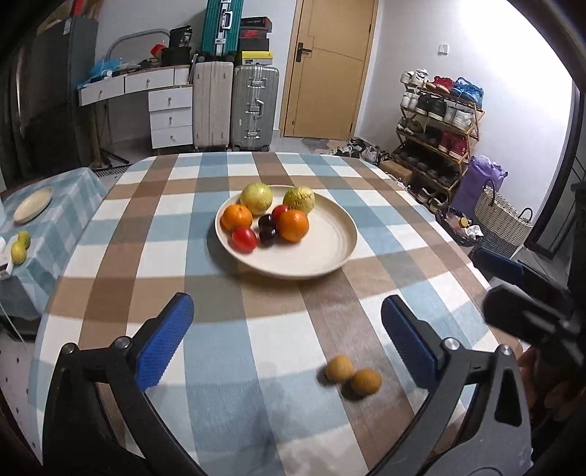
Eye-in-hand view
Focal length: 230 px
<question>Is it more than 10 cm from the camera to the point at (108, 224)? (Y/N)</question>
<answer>Y</answer>
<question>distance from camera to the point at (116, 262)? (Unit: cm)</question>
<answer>23.9</answer>
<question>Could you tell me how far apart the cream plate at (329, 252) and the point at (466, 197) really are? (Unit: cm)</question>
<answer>142.0</answer>
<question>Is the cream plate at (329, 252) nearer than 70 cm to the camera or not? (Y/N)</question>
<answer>Y</answer>
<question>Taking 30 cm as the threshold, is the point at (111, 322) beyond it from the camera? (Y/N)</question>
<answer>N</answer>
